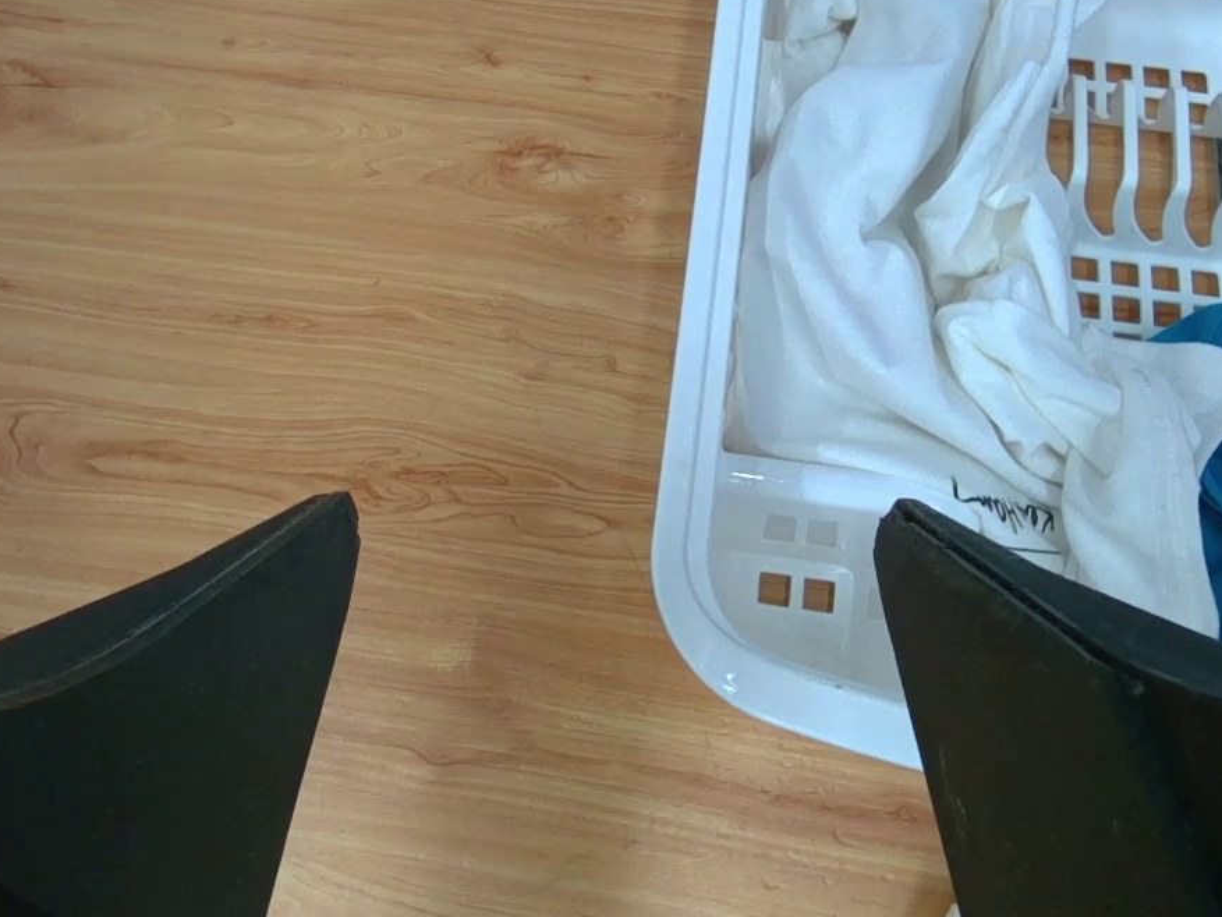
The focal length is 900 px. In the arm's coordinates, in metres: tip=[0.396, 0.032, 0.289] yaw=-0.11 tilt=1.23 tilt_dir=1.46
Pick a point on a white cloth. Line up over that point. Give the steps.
White cloth: pixel (927, 375)
Spot straight below the gripper: (620, 656)
Error right in the picture ≈ 0.111 m
Error up in the picture ≈ 0.088 m
Picture right, in the arm's axes = (cos(yaw), sin(yaw)) = (cos(-0.11), sin(-0.11)) = (0.994, -0.110)
Picture up, in the arm's axes = (-sin(yaw), cos(yaw)) = (0.110, 0.994)
Move = error right · picture right + error up · picture up = 0.111 · (0.994, -0.110) + 0.088 · (0.110, 0.994) = (0.120, 0.075) m
Target = tip + move = (0.396, 0.032) + (0.120, 0.075) = (0.516, 0.107) m
Length of the move = √(0.120² + 0.075²) = 0.142 m
Already lined up (within 0.02 m)? 0.142 ≥ 0.02, so no
